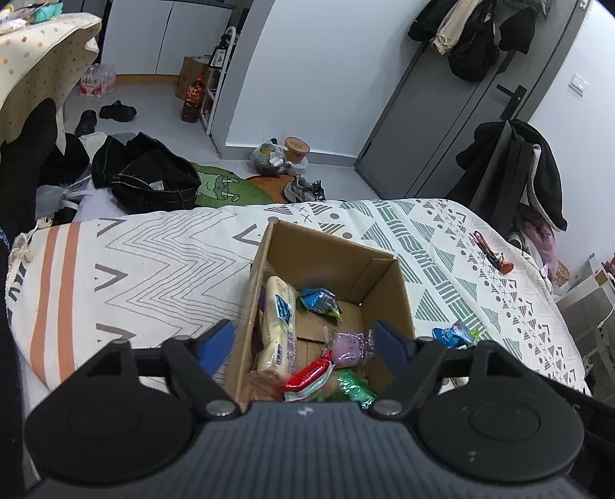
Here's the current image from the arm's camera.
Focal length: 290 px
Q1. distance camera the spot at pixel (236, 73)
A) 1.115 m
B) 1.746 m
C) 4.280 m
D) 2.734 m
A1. A) 1.115 m

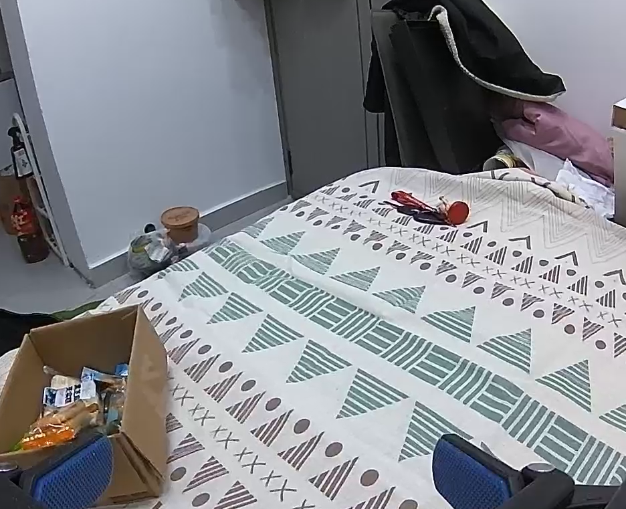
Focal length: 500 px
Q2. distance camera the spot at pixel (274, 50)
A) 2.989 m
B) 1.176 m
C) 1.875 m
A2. C) 1.875 m

